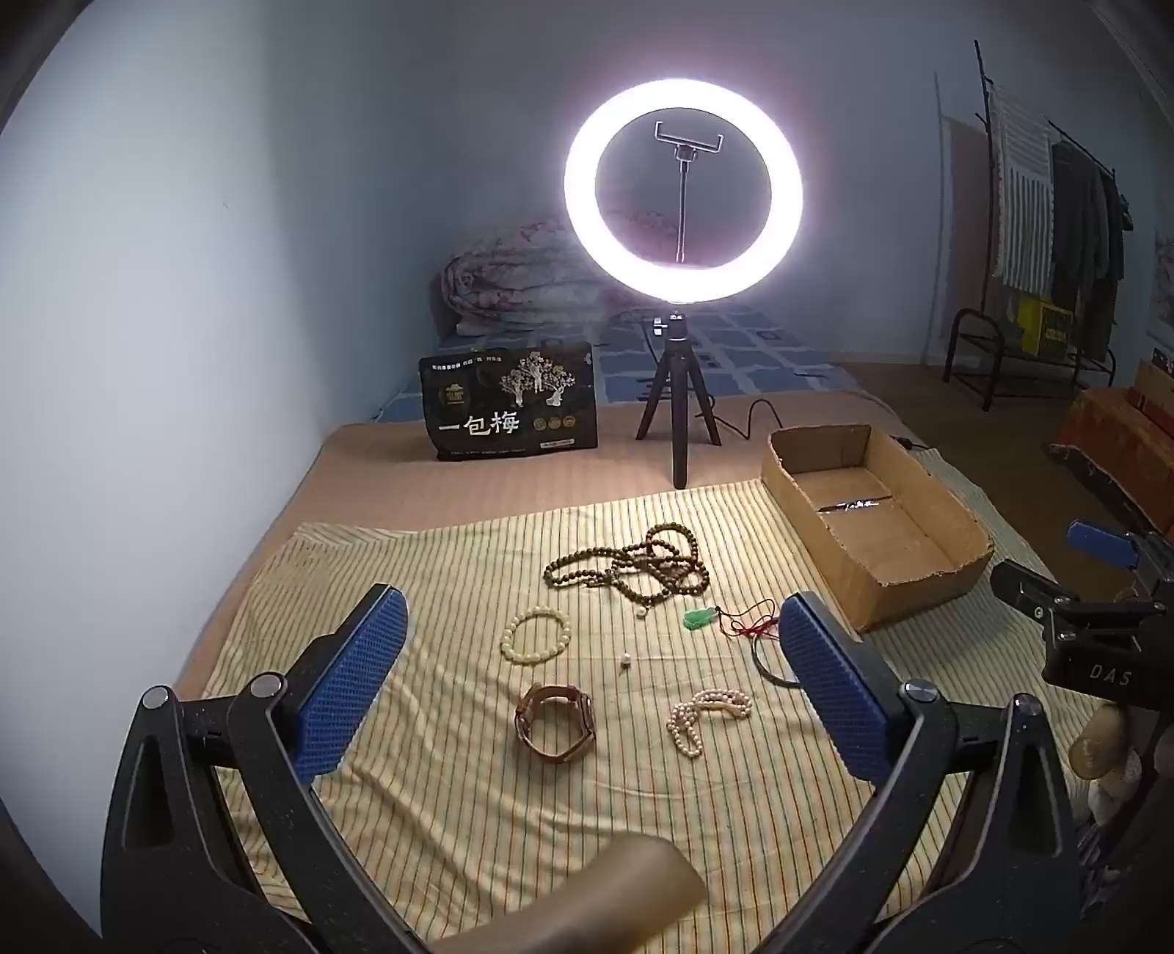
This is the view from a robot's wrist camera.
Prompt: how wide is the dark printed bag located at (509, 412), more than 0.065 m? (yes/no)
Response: Yes

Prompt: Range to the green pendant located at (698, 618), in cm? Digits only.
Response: 36.0

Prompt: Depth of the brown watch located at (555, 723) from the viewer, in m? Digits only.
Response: 0.290

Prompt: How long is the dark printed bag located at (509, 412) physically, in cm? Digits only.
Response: 23.6

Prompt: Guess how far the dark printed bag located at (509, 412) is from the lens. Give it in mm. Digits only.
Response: 599

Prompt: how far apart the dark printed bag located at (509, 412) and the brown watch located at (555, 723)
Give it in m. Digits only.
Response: 0.411

